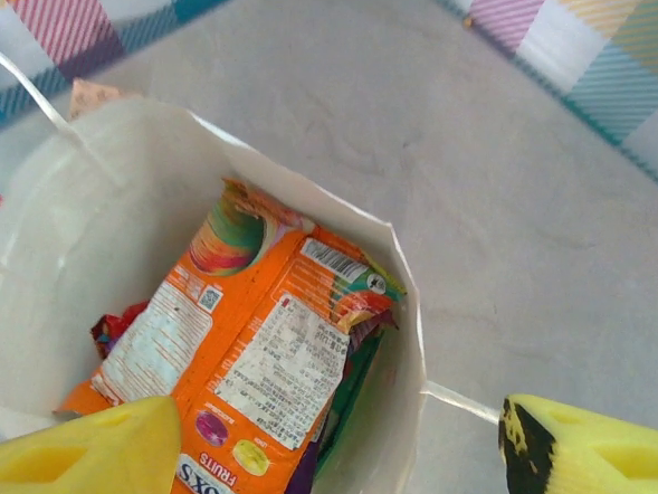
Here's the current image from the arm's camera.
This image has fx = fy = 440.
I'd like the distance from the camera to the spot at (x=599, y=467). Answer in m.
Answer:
0.061 m.
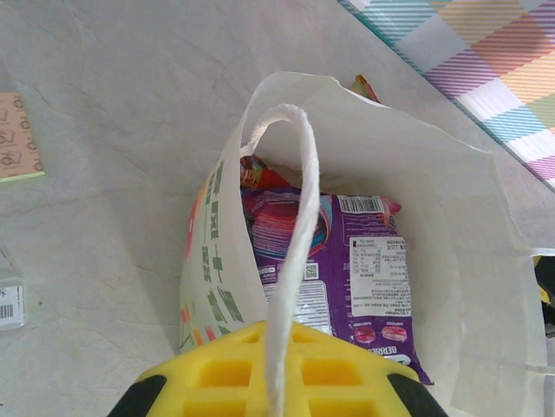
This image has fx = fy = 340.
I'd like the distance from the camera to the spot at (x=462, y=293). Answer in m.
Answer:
0.241 m.
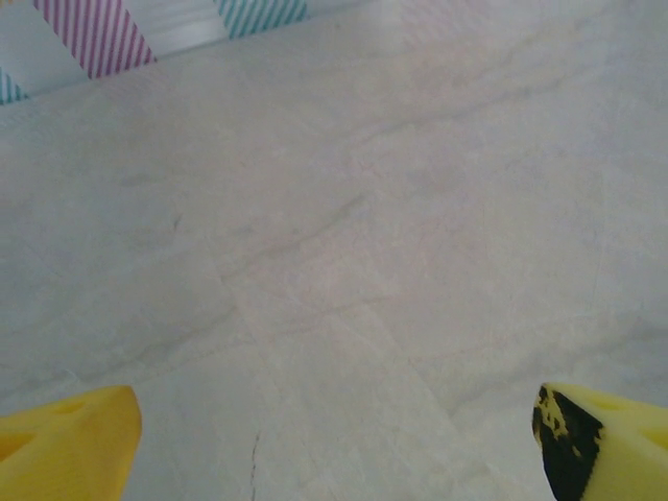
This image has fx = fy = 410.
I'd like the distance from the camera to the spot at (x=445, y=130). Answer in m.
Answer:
0.256 m.
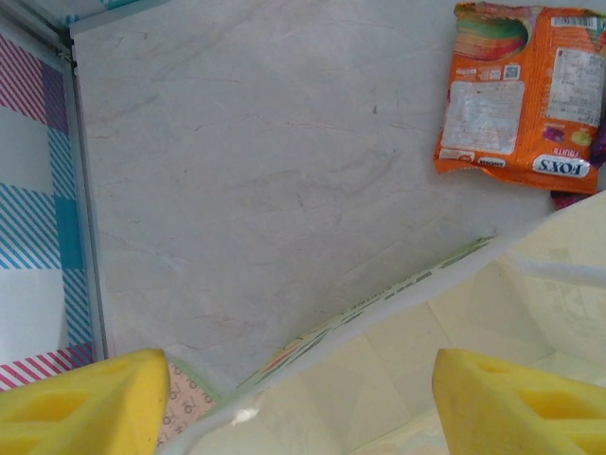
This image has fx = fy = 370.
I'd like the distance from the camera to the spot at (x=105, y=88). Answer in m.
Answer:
0.419 m.
